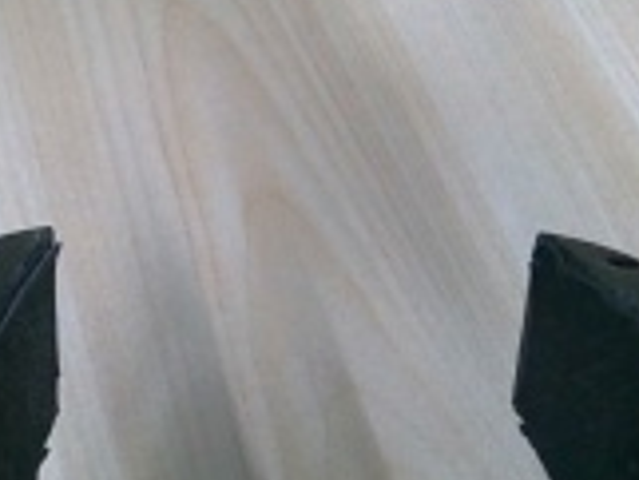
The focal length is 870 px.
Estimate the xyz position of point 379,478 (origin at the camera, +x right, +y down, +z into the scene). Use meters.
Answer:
(0.009, 0.037, 0.137)

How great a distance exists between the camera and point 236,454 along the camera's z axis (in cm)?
13.6

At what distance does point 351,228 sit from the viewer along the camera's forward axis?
15.2 cm

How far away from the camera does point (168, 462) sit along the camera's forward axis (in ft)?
0.44

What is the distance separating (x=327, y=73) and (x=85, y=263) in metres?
0.06

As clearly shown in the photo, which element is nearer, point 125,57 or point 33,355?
point 33,355

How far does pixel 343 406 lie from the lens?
140 mm

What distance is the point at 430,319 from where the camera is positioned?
0.483 feet

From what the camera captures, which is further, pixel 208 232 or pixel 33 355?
pixel 208 232

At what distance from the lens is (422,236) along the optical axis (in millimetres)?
153

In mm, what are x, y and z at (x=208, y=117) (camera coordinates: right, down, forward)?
(-21, -22, 156)

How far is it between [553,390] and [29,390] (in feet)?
0.18

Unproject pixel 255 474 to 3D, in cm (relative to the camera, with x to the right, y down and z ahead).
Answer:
(-1.0, 3.7, 13.5)

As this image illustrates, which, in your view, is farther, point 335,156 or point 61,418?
point 335,156

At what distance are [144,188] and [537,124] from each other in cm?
7.2

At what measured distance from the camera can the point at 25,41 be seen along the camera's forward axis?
0.516 feet

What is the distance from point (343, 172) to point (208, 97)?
0.03 metres

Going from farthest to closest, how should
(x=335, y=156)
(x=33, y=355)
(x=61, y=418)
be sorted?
(x=335, y=156) → (x=61, y=418) → (x=33, y=355)

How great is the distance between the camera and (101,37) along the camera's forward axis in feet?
0.52

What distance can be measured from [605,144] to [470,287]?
0.126ft

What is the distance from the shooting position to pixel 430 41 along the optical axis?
167 mm

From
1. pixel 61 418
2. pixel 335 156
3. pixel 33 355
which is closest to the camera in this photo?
pixel 33 355

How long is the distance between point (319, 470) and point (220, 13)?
86 millimetres
